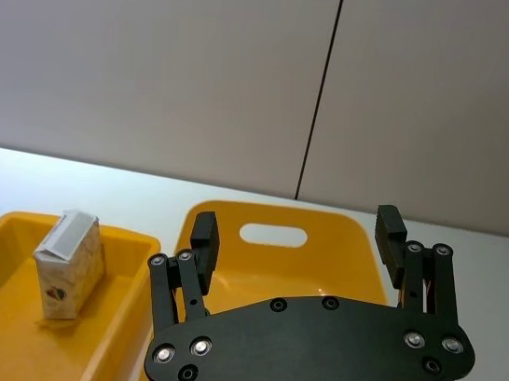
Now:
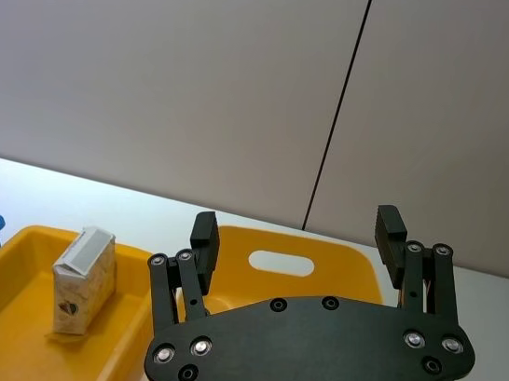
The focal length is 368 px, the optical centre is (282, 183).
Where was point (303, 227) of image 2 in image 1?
[296, 196]
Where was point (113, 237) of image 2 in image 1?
[96, 218]
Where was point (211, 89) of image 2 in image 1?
[190, 58]
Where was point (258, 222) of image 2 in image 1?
[250, 194]
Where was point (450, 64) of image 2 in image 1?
[442, 16]
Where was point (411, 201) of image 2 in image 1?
[405, 165]
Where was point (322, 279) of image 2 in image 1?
[315, 249]
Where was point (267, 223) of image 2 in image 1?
[259, 194]
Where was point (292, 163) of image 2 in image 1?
[280, 131]
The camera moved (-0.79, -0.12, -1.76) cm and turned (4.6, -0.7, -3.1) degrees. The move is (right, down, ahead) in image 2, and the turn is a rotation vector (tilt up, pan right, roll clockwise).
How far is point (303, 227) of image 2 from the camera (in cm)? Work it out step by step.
Same point in image 1: (296, 196)
Lens distortion: small
Corrected for the turn = (296, 196) rotated by (-4.6, 0.7, 3.1) degrees = (299, 227)
Shift in x = 299 - 303 = -4 px, too small to triangulate
Depth: about 63.8 cm
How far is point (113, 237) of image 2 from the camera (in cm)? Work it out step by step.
Same point in image 1: (96, 218)
Lens distortion: small
Corrected for the turn = (96, 218) rotated by (-4.6, 0.7, 3.1) degrees = (97, 238)
Shift in x = 97 - 113 = -16 px
Pixels from centre = 97 - 282 = -185 px
Depth = (focal length * move right - pixels from centre * move ahead) / shift = (368 * (-0.79) - (-185) * (-1.76)) / (-16) = (-290.72 - 325.6) / (-16) = -616.32 / (-16) = 38.5 cm
